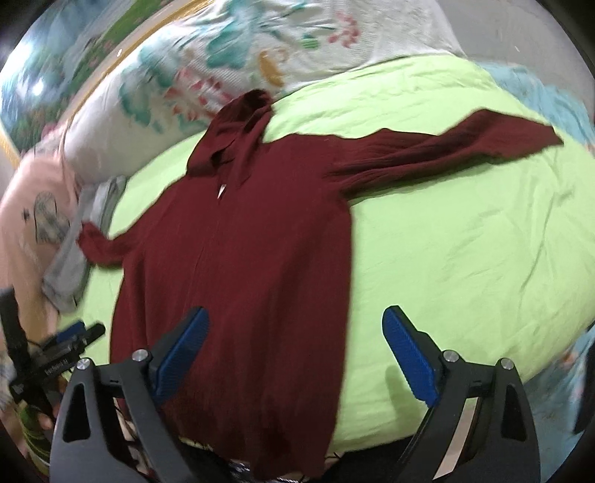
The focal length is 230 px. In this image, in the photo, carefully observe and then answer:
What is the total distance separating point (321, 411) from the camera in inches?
5.78

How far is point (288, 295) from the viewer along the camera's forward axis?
0.220 metres

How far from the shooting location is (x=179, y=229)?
0.393 meters

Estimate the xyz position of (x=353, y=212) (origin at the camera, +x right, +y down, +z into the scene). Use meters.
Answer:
(0.068, -0.036, 0.247)

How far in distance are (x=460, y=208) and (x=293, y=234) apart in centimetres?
19.8

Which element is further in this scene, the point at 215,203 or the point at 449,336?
the point at 215,203

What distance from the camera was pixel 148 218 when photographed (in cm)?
46.6

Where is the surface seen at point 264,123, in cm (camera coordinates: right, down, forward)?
(-6.6, -28.4, 47.7)

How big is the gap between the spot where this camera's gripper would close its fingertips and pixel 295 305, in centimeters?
8.4

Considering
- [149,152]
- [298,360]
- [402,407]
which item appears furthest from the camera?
[149,152]

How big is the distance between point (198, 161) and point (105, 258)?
0.352 m

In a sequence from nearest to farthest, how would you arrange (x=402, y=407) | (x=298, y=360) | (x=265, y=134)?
1. (x=402, y=407)
2. (x=298, y=360)
3. (x=265, y=134)

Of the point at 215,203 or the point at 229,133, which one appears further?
the point at 229,133

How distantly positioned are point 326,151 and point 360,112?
0.481ft

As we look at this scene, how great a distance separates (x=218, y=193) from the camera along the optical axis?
0.424 meters

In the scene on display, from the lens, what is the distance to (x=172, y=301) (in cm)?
29.3

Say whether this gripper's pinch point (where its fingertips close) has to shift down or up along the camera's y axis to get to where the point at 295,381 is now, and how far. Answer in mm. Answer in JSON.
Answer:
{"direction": "down", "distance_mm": 77}

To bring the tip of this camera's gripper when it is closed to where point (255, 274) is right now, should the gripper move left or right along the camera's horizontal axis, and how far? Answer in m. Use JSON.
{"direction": "left", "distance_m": 0.045}

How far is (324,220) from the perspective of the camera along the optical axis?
0.835 feet

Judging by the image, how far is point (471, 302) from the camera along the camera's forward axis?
0.146m

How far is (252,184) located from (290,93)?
1.205 feet

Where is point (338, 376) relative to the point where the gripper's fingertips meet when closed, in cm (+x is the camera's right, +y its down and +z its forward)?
(3.5, 6.8, 2.7)

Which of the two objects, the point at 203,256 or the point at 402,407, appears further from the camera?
the point at 203,256

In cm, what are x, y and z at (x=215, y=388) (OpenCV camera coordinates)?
(-7.7, 14.4, 18.6)

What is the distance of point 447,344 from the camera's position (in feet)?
0.454

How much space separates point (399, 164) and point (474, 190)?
0.103m

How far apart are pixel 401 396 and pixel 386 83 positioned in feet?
1.982
